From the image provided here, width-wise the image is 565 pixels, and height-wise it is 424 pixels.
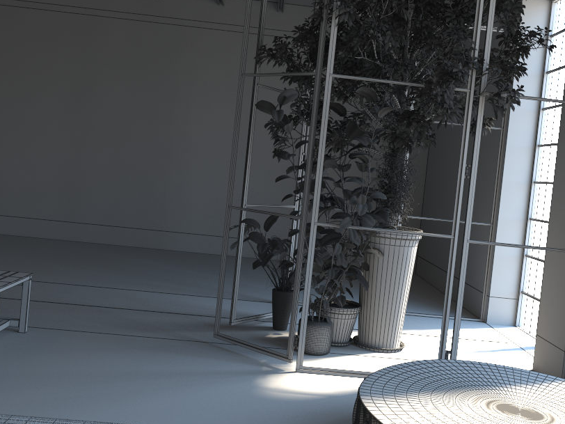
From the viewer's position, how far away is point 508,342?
6297mm

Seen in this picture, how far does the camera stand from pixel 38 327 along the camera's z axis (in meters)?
5.25

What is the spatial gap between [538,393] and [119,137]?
8316 mm

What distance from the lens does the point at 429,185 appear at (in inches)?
401

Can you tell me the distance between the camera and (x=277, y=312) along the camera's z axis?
586 centimetres

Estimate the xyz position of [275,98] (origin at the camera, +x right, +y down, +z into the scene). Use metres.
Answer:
(-0.11, -1.92, 10.37)

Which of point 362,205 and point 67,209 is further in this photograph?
point 67,209

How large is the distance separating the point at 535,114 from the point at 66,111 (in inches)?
289

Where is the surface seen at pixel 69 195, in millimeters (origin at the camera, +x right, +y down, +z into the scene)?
(-3542, -271, 10419)

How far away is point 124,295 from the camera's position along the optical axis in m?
6.76

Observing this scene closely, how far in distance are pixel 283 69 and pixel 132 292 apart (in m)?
5.03

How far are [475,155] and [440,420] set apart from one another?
2281 millimetres

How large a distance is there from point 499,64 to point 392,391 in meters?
3.25

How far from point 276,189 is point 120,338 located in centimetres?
564

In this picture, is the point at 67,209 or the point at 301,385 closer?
the point at 301,385

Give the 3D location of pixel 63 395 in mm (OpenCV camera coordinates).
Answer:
(-1337, 1118, 3863)

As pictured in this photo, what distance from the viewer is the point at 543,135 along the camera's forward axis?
684cm

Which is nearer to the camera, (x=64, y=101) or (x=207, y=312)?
(x=207, y=312)

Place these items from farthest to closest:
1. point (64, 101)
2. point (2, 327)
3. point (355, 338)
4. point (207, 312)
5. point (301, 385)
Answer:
point (64, 101) → point (207, 312) → point (355, 338) → point (2, 327) → point (301, 385)

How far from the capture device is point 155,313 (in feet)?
20.0

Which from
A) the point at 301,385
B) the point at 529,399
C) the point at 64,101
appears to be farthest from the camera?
the point at 64,101

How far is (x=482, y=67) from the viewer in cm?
459

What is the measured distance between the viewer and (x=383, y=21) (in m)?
4.94
